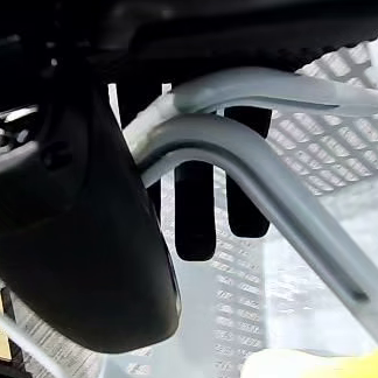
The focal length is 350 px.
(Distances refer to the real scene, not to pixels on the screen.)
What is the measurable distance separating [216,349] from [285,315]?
0.085 metres

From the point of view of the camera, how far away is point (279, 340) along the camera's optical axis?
1.135 feet

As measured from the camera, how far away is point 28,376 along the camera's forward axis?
1.081 m

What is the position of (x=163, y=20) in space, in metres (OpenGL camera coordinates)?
(-0.004, 0.025, -0.052)

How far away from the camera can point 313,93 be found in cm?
9.9

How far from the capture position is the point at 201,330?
1.035ft

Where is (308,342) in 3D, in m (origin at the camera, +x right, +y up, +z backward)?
(0.111, -0.144, -0.338)

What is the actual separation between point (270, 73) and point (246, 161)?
2.0 cm

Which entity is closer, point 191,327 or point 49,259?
point 49,259

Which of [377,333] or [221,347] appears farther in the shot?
[221,347]

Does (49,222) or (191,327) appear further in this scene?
(191,327)

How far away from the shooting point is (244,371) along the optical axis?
0.977 ft

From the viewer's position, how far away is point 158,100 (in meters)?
0.079

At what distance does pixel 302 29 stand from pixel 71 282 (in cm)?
6.1

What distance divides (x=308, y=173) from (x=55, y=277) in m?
0.289

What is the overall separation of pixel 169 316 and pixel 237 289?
284 mm

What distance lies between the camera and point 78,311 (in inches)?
2.93

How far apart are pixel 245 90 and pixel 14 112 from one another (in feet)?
0.155

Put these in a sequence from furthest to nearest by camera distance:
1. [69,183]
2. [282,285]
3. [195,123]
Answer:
[282,285] > [195,123] > [69,183]

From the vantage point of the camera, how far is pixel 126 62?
0.203 feet

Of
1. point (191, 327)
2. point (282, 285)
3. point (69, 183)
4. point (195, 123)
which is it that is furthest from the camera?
point (282, 285)

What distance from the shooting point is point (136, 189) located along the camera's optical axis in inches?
2.63

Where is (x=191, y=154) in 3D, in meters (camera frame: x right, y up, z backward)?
(0.000, 0.008, -0.077)
